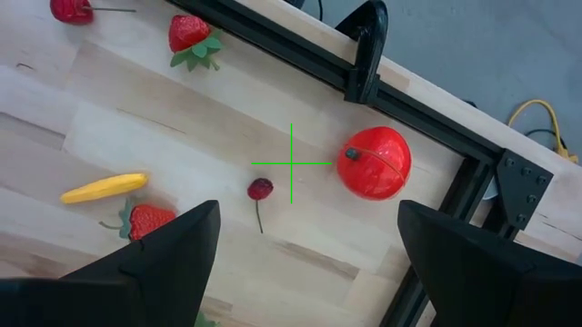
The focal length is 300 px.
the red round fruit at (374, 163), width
5.8 centimeters

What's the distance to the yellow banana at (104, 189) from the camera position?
23.2 centimeters

